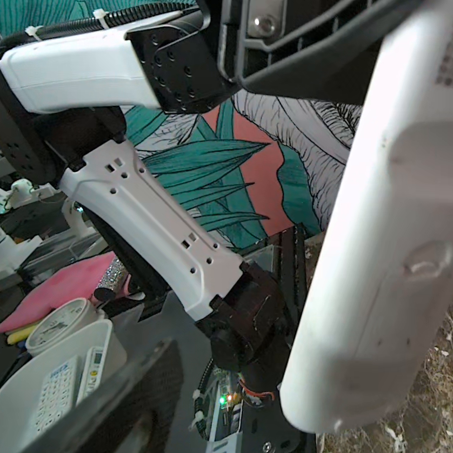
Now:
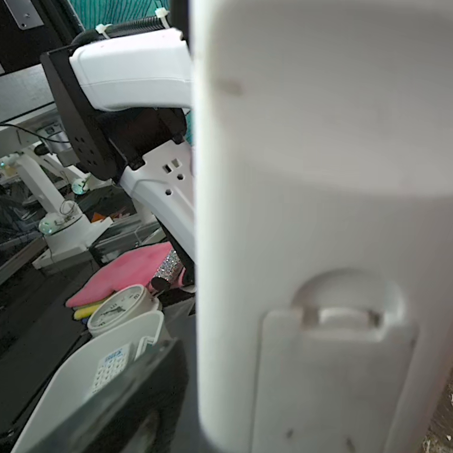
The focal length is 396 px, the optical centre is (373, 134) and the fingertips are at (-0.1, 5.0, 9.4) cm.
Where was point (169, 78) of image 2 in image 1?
[109, 77]
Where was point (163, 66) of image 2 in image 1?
[103, 65]
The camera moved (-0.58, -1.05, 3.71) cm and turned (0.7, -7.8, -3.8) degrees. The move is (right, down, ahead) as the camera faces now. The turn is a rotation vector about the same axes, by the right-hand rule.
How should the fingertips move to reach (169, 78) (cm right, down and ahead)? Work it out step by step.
Same point in image 1: (109, 77)
Lens distortion: small
With the camera's turn undone = (109, 77) rotated by (-0.7, 7.8, 3.8) degrees = (185, 72)
Shift in x = 185 - 169 = 16 px
Pixels from centre = 185 - 373 = -188 px
Depth = (focal length × move right - pixels from centre × move ahead) / shift = (396 × (-0.58) - (-188) × 3.71) / 16 = (-229.68 - (-697.48)) / 16 = 467.8 / 16 = 29.2 cm
Right of the camera ≈ -15.1 cm
Down from the camera ≈ -3.9 cm
Offset = (right, down, depth) - fingertips = (-15.1, -3.9, 29.2) - (-0.1, 5.0, 9.4) = (-15.0, -8.9, 19.8) cm
Between the fingers? no
